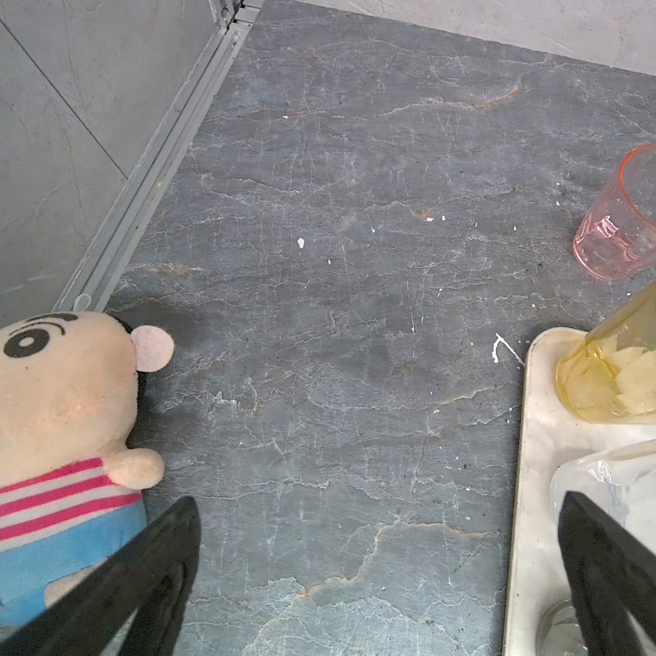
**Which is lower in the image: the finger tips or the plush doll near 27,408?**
The finger tips

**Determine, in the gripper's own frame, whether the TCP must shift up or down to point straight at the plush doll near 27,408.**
Down

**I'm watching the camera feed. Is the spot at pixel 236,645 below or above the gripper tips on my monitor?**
Below

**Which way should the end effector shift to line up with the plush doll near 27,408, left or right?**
Left

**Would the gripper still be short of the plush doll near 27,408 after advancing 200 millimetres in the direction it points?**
No

